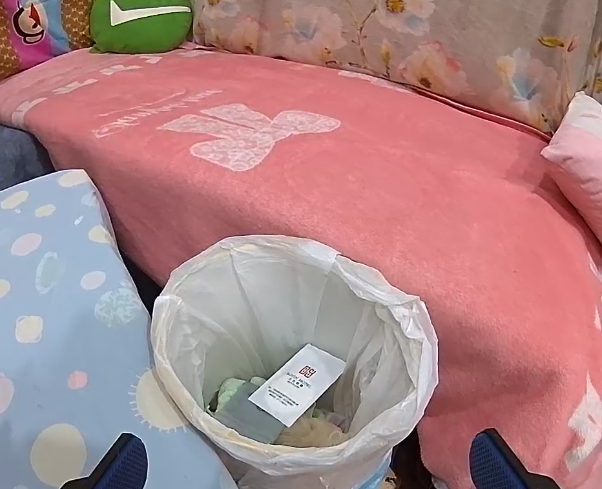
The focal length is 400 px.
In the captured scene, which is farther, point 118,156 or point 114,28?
point 114,28

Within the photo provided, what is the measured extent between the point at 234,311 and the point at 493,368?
0.294 metres

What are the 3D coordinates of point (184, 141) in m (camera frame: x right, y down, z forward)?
(-0.172, -0.159, 0.571)

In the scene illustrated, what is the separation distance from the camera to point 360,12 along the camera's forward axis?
91.2cm

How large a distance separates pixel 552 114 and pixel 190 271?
2.885 feet

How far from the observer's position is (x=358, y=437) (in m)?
0.258

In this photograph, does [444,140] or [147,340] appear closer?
[147,340]

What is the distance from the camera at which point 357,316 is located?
425 millimetres

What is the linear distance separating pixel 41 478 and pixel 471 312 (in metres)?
0.417

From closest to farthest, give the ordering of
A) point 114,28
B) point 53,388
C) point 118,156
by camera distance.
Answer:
point 53,388
point 118,156
point 114,28

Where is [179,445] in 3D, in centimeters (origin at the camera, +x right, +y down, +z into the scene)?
(-9.3, 14.7, 26.3)

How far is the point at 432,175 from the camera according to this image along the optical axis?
57.4 centimetres

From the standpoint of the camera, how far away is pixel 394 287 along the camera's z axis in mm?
404

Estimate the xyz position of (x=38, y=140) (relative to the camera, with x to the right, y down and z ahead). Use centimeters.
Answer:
(-58.1, -26.5, 74.3)

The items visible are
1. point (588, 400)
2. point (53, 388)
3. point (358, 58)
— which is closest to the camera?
point (53, 388)

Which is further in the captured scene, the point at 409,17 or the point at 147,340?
the point at 409,17

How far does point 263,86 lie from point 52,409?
760 millimetres

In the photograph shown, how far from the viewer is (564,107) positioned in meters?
0.726

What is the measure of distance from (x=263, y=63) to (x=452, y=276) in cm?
88.0

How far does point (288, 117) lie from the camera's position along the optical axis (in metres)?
0.694

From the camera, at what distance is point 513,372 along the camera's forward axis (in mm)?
350

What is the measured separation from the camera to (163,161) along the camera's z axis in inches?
21.23

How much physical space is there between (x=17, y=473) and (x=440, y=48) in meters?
1.071
